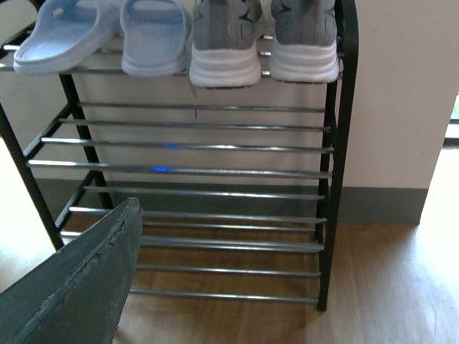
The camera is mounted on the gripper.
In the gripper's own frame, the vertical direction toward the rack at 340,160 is down.
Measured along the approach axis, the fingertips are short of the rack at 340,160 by 34 centimeters.
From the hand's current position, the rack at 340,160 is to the right.
